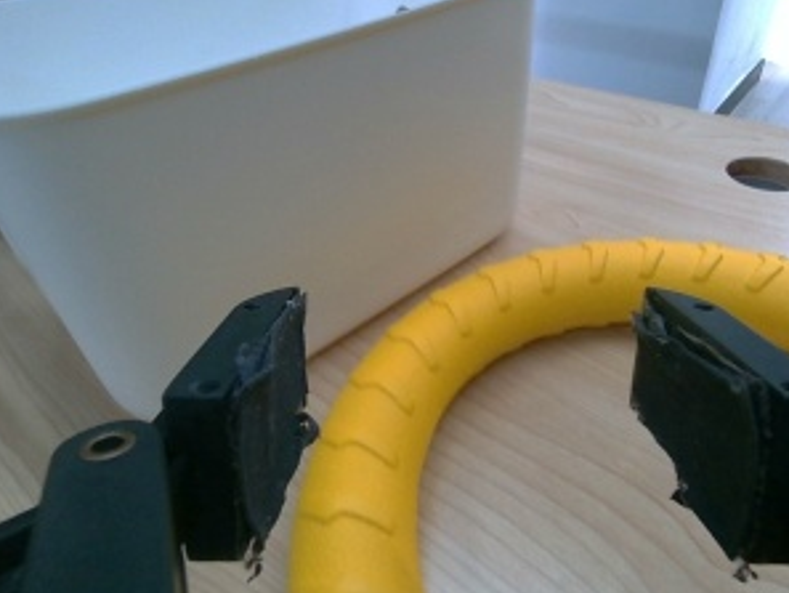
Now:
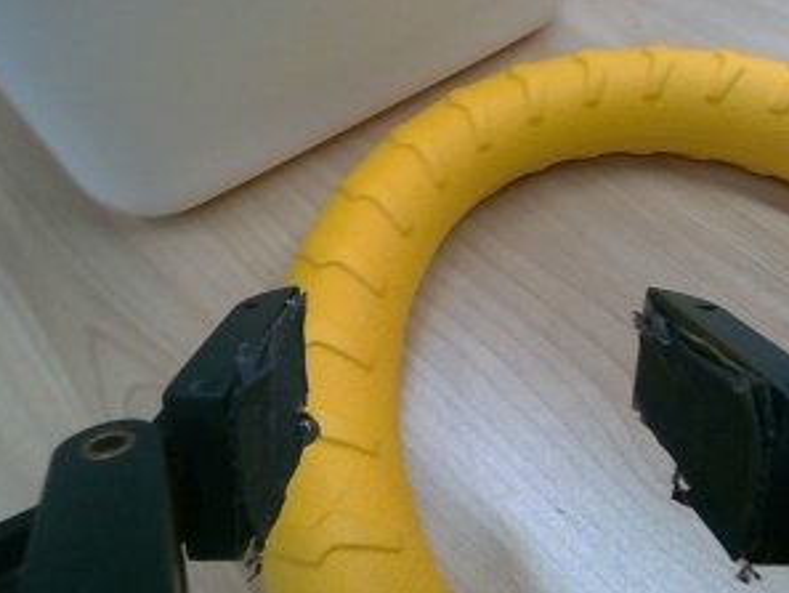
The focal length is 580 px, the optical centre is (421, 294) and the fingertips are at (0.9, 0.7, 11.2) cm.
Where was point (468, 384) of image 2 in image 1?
[481, 547]
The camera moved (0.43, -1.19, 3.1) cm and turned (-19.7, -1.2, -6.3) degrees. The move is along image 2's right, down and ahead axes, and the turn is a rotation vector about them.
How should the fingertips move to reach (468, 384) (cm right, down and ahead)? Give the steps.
Match in image 1: (481, 547)
Lens distortion: small
With the camera's turn undone = (481, 547) rotated by (19.7, 1.2, 6.3) degrees = (472, 339)
Parallax in y = 339 - 384 = -45 px
Pixels from centre = 339 - 294 = 45 px
Depth = (focal length * move down - pixels from centre * move ahead) / parallax = (580 * (-1.19) - 45 * 3.1) / (-45) = (-690.2 - 139.5) / (-45) = -829.7 / (-45) = 18.4 cm
Right of the camera = (x - centre x) * depth / focal length = (468 - 421) * 18.4 / 580 = 1.5 cm
Down from the camera = (y - centre y) * depth / focal length = (384 - 294) * 18.4 / 580 = 2.9 cm
From the fingertips = (right, down, depth) - fingertips = (1.5, 2.9, 18.4) - (0.9, 0.7, 11.2) = (0.6, 2.2, 7.2) cm
Between the fingers? no
